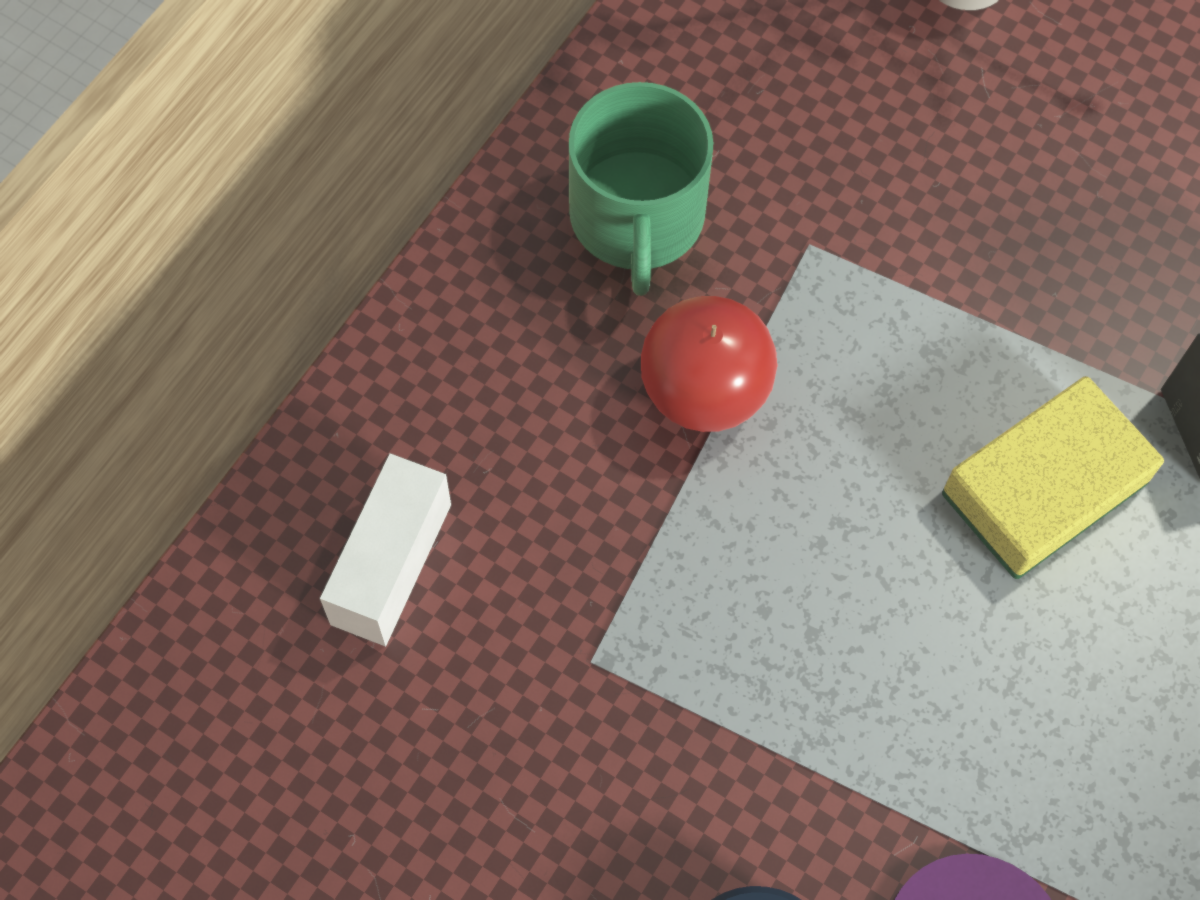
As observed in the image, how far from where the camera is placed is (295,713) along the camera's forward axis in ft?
3.334

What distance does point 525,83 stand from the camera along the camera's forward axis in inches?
63.40

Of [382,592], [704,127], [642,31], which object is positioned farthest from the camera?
[642,31]

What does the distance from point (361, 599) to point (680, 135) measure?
1.142 feet

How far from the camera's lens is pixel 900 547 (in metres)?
1.057

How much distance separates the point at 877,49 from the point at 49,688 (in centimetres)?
76.0

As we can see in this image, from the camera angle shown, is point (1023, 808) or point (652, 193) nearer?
point (1023, 808)

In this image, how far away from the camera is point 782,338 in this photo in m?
1.109

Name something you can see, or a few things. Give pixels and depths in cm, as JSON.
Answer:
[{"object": "mug", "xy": [639, 164], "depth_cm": 115.4}]

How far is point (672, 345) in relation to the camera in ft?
3.387

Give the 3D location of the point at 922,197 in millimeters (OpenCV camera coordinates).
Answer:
(201, -157, 1151)

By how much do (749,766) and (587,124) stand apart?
1.272ft

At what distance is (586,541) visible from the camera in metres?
1.058

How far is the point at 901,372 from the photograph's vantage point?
1101 mm

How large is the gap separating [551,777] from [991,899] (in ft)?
0.792

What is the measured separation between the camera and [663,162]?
45.46 inches

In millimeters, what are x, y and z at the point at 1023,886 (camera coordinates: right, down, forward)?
(224, 230, 978)

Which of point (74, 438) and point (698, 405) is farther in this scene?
point (74, 438)
